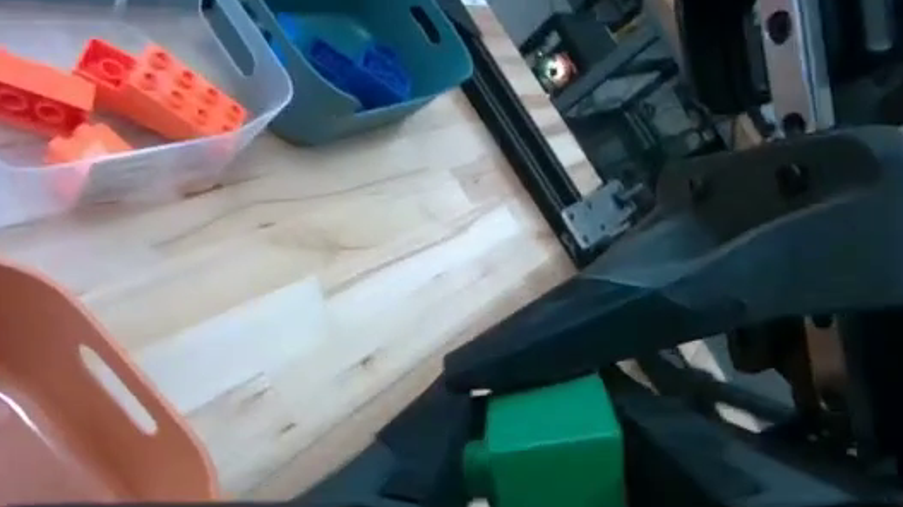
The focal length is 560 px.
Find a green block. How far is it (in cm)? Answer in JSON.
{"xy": [547, 461], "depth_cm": 7.7}
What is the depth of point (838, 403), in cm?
12.5
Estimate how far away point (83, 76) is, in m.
0.312
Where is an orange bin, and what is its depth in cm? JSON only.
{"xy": [59, 441], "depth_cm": 25.8}
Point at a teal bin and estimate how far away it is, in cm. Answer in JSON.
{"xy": [357, 16], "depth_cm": 54.3}
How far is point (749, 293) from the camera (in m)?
0.097
